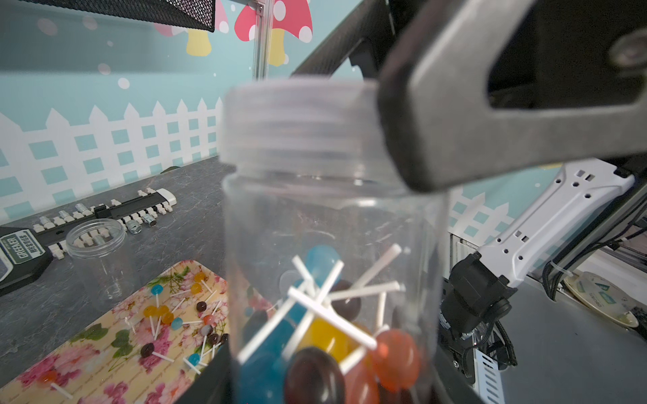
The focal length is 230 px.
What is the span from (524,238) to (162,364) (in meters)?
0.526

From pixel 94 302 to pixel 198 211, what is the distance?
22.5 centimetres

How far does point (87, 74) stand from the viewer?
43.4 centimetres

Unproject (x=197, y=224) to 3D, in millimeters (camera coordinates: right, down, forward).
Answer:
(-278, 58, 488)

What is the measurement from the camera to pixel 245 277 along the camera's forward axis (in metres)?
0.060

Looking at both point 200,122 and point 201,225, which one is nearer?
point 201,225

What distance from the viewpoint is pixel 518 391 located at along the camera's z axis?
0.375 m

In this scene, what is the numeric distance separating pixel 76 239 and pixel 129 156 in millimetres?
353

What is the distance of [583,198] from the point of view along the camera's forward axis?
0.300 metres

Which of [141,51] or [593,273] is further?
[593,273]

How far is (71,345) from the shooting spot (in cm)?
27.6

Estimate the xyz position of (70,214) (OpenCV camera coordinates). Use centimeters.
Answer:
(-47.7, 3.4, 42.0)

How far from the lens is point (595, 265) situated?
26.56 inches

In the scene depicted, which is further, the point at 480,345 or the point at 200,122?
the point at 200,122

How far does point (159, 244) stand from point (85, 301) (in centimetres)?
12.0

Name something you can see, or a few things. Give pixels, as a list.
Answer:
- empty clear jar [96,252]
- socket rail [105,213]

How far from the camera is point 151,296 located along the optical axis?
0.348 metres

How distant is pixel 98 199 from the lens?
0.472 metres
